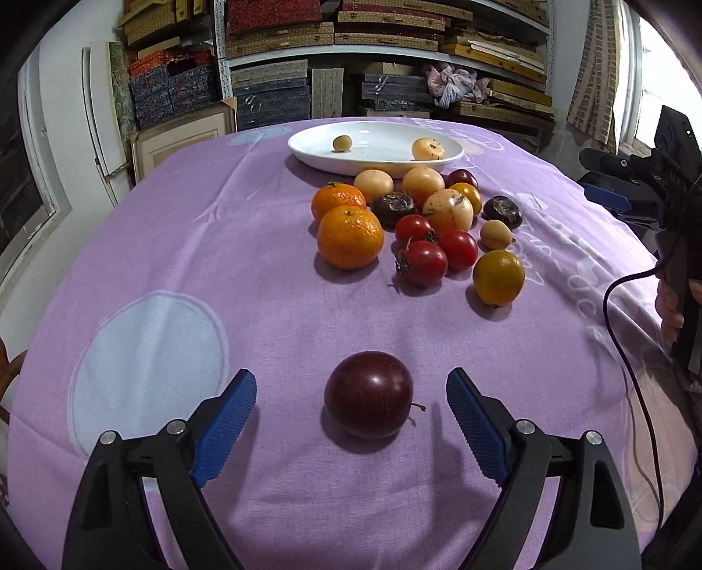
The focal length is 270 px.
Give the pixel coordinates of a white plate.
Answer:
(377, 159)

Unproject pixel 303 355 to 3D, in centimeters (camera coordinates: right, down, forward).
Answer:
(-2.9, 3.3, 15.3)

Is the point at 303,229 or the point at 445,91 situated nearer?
the point at 303,229

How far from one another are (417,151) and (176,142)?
1.360m

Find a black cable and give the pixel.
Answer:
[621,352]

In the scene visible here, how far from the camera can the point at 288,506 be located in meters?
0.096

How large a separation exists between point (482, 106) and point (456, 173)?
52.50 inches

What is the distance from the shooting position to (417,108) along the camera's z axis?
3.817ft

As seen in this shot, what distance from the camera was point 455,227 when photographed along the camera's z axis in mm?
202

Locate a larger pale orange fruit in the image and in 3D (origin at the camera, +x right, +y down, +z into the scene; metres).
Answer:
[428, 149], at (0.100, -0.197, 0.308)

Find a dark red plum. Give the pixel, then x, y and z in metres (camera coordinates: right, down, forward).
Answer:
[369,393], at (0.007, 0.038, 0.104)

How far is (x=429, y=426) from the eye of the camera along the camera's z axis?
12.3 centimetres

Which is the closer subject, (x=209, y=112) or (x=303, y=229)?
(x=303, y=229)

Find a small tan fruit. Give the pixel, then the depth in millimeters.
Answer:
(341, 143), 354 millimeters

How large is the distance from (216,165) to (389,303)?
420 millimetres

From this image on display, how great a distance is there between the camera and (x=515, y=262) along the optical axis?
0.154 meters

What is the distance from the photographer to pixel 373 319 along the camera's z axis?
0.170 meters

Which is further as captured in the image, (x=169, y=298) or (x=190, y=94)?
(x=190, y=94)

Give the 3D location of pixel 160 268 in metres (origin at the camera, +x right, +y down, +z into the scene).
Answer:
(-0.183, -0.029, 0.210)

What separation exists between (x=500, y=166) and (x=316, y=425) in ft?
1.633

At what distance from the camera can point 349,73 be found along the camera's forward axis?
110.7cm

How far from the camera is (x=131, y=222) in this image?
287mm
